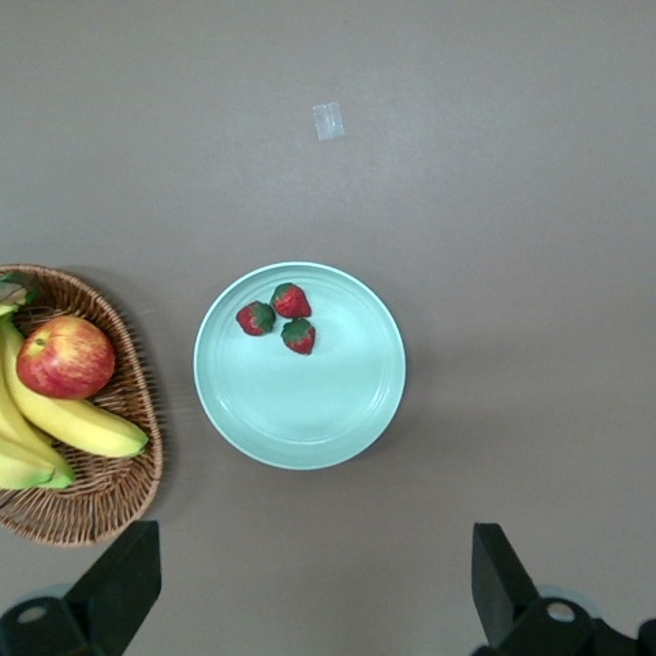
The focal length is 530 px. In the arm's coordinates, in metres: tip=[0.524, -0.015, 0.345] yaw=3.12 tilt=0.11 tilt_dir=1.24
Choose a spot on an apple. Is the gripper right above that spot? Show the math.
Apple: at (66, 361)
Spot straight below the gripper: (352, 328)
Offset right in the picture: about -0.239 m
Offset up in the picture: about -0.010 m
Picture right, in the arm's axes = (cos(yaw), sin(yaw)) = (cos(3.12), sin(3.12)) = (-1.000, 0.022)
Picture up, in the arm's axes = (-sin(yaw), cos(yaw)) = (-0.022, -1.000)
Move = offset right * picture right + offset up * picture up = -0.239 * (-1.000, 0.022) + (-0.010) * (-0.022, -1.000) = (0.239, 0.005) m
Goal = tip + move = (0.524, -0.015) + (0.239, 0.005) = (0.763, -0.010) m
Distance to move = sqrt(0.239^2 + 0.005^2) = 0.239 m
Lined up (within 0.02 m)? 0.239 >= 0.02, so no
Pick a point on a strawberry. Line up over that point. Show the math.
Strawberry: at (290, 304)
Spot straight below the gripper: (352, 328)
Offset right in the picture: about -0.056 m
Offset up in the picture: about 0.028 m
Picture right, in the arm's axes = (cos(yaw), sin(yaw)) = (cos(3.12), sin(3.12)) = (-1.000, 0.022)
Picture up, in the arm's axes = (-sin(yaw), cos(yaw)) = (-0.022, -1.000)
Move = offset right * picture right + offset up * picture up = -0.056 * (-1.000, 0.022) + 0.028 * (-0.022, -1.000) = (0.055, -0.029) m
Goal = tip + move = (0.524, -0.015) + (0.055, -0.029) = (0.579, -0.044) m
Distance to move = sqrt(0.055^2 + (-0.029)^2) = 0.062 m
Lined up to begin with (within 0.02 m)? 0.062 >= 0.02, so no
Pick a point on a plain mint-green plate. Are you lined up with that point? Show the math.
Plain mint-green plate: at (297, 410)
Spot straight below the gripper: (352, 328)
Offset right in the picture: about -0.056 m
Offset up in the picture: about -0.080 m
Picture right, in the arm's axes = (cos(yaw), sin(yaw)) = (cos(3.12), sin(3.12)) = (-1.000, 0.022)
Picture up, in the arm's axes = (-sin(yaw), cos(yaw)) = (-0.022, -1.000)
Move = offset right * picture right + offset up * picture up = -0.056 * (-1.000, 0.022) + (-0.080) * (-0.022, -1.000) = (0.058, 0.079) m
Goal = tip + move = (0.524, -0.015) + (0.058, 0.079) = (0.582, 0.064) m
Distance to move = sqrt(0.058^2 + 0.079^2) = 0.098 m
Lined up (within 0.02 m)? 0.098 >= 0.02, so no
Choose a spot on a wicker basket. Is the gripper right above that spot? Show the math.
Wicker basket: at (111, 492)
Spot straight below the gripper: (352, 328)
Offset right in the picture: about -0.247 m
Offset up in the picture: about -0.162 m
Picture right, in the arm's axes = (cos(yaw), sin(yaw)) = (cos(3.12), sin(3.12)) = (-1.000, 0.022)
Picture up, in the arm's axes = (-sin(yaw), cos(yaw)) = (-0.022, -1.000)
Move = offset right * picture right + offset up * picture up = -0.247 * (-1.000, 0.022) + (-0.162) * (-0.022, -1.000) = (0.251, 0.157) m
Goal = tip + move = (0.524, -0.015) + (0.251, 0.157) = (0.775, 0.142) m
Distance to move = sqrt(0.251^2 + 0.157^2) = 0.296 m
Lined up (within 0.02 m)? 0.296 >= 0.02, so no
